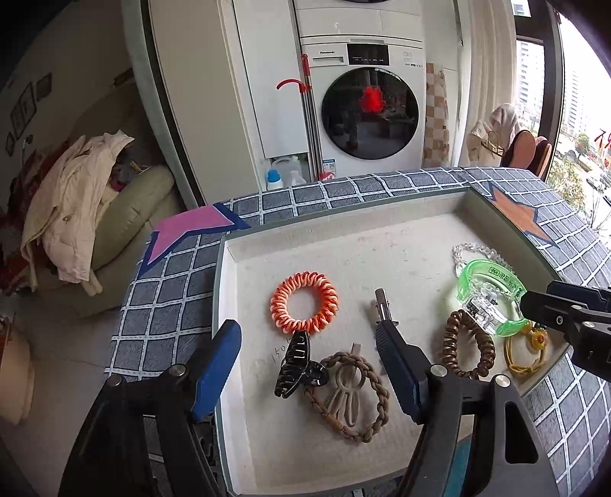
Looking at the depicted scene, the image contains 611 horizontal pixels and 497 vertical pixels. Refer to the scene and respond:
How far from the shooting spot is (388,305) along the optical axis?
6.52 inches

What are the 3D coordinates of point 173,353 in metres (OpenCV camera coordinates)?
(-0.118, 0.081, 0.172)

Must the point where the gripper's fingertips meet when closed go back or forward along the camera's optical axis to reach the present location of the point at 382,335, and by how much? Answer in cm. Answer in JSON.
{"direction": "back", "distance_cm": 3.2}

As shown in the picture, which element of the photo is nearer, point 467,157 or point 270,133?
point 467,157

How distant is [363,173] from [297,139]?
1.277ft

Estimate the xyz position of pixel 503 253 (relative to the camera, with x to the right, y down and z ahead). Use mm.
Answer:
(210, -9, 190)

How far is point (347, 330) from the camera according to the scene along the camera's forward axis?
16.7cm

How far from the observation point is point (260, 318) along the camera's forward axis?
0.186 meters

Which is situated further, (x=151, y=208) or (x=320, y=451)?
(x=151, y=208)

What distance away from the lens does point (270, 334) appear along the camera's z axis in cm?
17.4

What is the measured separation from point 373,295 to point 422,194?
0.129 meters

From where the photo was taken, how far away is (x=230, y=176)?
0.875m

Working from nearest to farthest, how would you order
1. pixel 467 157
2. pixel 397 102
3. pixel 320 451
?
pixel 320 451, pixel 467 157, pixel 397 102

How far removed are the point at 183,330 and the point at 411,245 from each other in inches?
9.13

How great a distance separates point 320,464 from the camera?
0.104 m

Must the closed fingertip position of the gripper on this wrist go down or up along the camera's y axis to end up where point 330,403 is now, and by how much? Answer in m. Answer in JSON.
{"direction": "down", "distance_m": 0.054}

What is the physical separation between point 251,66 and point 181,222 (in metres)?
0.943

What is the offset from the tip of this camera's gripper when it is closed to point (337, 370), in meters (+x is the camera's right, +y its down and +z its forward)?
(0.020, 0.036, 0.010)

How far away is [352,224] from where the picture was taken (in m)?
0.232

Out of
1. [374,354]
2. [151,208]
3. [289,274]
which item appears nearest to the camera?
[374,354]

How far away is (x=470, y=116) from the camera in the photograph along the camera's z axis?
2.612 ft

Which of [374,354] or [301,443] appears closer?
[301,443]

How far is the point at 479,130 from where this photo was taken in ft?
2.200

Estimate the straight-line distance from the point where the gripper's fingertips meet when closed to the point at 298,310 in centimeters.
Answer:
5.5

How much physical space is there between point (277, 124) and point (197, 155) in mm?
439

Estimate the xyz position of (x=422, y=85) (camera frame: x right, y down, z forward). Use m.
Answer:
(0.564, -0.870, 0.821)

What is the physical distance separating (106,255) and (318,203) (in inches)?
31.07
